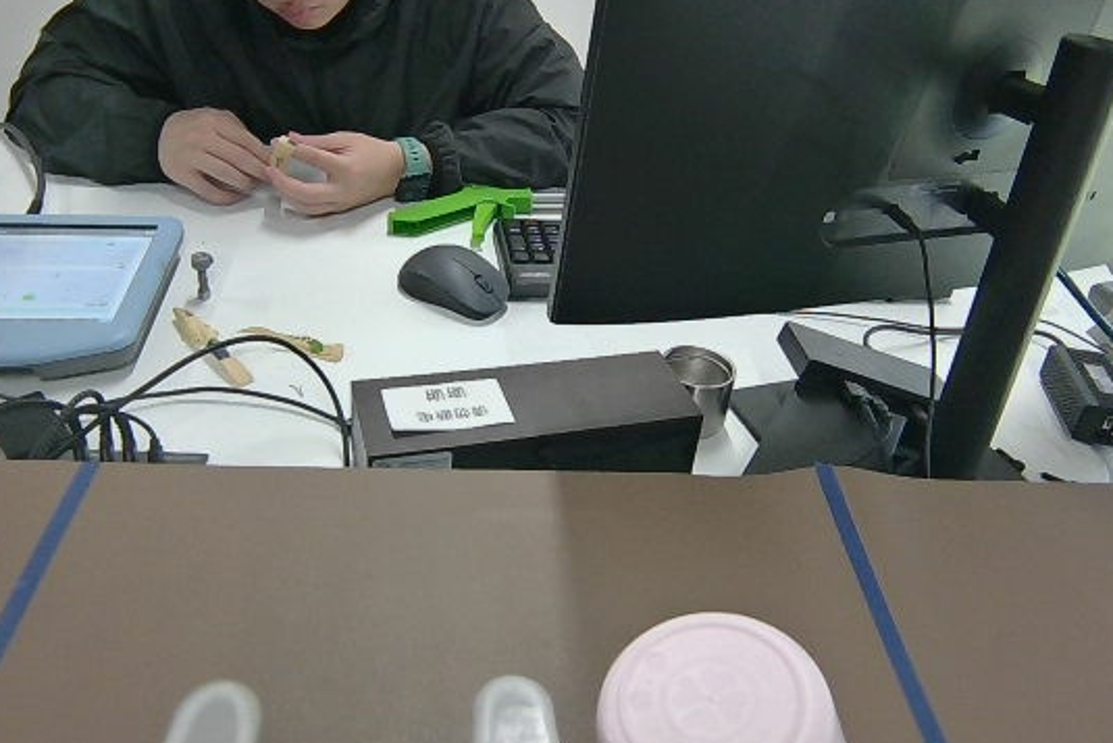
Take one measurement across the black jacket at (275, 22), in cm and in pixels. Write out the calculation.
Real span ≈ 57.4 cm
Edges: (56, 15), (555, 31)
Span in pixels = √((555 − 56)² + (31 − 15)²) = 499 px
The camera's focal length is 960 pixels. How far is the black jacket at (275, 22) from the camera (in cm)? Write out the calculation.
Distance = focal length × real span ÷ span in pixels = 960 × 57.4 ÷ 499 = 110.4 cm
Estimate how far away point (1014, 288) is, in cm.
58.1
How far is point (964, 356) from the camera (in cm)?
61.8
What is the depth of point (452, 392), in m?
0.643
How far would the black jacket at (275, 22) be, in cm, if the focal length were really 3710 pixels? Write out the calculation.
Distance = focal length × real span ÷ span in pixels = 3710 × 57.4 ÷ 499 = 426.8 cm
